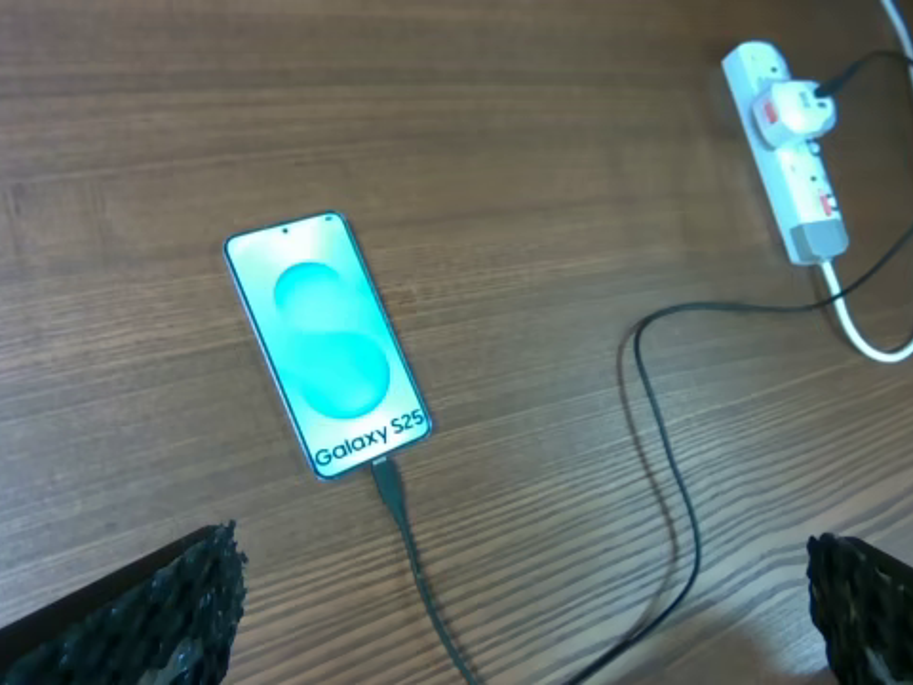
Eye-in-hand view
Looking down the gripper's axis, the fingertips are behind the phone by 23.9 centimeters.
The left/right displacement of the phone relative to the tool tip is 11.6 centimeters left.
